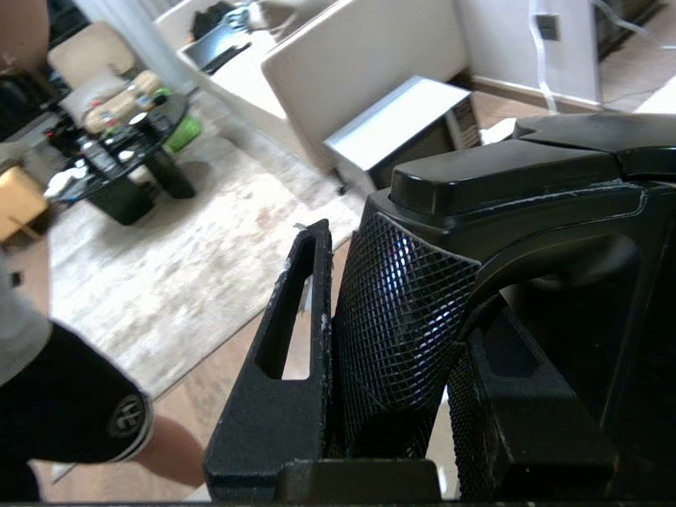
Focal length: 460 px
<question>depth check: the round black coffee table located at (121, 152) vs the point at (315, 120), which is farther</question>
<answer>The round black coffee table located at (121, 152)</answer>
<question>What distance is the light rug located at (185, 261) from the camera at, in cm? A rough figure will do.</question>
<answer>222 centimetres</answer>
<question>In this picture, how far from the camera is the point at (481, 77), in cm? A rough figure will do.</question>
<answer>201 centimetres</answer>
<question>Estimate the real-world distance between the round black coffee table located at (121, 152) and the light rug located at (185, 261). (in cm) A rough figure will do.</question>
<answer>71 centimetres</answer>
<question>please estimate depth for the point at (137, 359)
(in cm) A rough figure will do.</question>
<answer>187 centimetres</answer>
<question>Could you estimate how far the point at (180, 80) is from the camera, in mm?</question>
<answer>3693 millimetres</answer>
